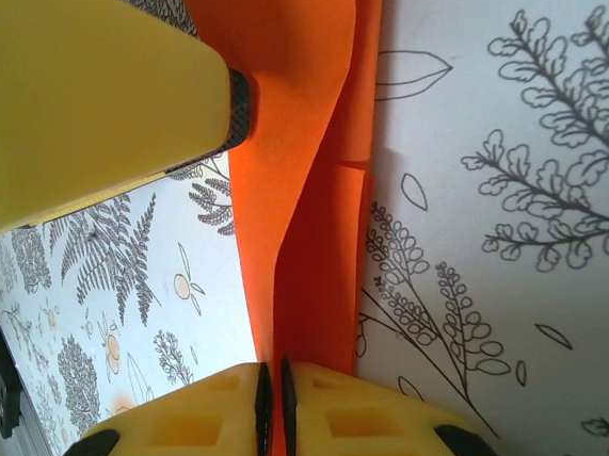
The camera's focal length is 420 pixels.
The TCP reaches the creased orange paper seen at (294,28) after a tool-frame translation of 0.4 cm right, 7.2 cm up and 1.8 cm forward.
